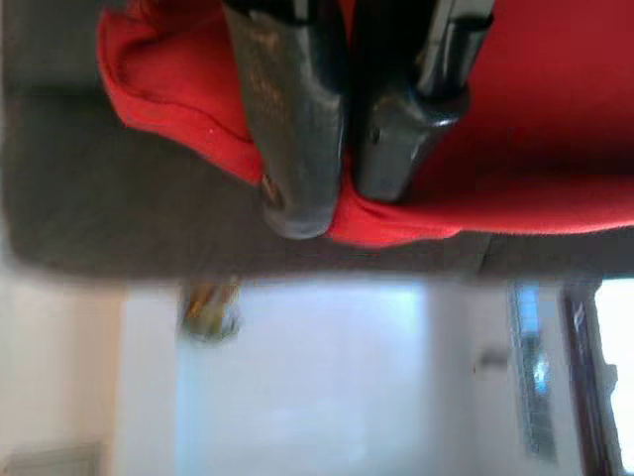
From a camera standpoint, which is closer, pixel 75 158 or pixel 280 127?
pixel 280 127

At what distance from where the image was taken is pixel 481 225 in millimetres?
79

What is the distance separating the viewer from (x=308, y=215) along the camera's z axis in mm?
78

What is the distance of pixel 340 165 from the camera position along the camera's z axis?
67 millimetres

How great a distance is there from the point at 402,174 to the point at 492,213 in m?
0.02

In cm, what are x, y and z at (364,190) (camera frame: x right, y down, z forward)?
(0.8, -0.9, 7.3)

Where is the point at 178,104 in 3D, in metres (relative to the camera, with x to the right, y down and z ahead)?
(-0.031, -0.029, 0.085)

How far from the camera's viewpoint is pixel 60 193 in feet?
1.46

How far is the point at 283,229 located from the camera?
0.285 feet

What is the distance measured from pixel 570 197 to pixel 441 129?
0.04 metres

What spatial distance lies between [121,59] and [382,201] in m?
0.07

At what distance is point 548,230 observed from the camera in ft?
0.27

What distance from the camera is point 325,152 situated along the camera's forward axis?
6.2 cm

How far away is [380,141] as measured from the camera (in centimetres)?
6.2

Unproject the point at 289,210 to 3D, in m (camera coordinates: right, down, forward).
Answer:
(-0.006, -0.005, 0.078)

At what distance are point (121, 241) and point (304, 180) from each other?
481 millimetres

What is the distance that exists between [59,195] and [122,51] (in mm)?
437

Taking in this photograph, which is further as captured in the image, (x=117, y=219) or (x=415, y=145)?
(x=117, y=219)

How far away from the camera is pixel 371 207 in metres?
0.08

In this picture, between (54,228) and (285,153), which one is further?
(54,228)
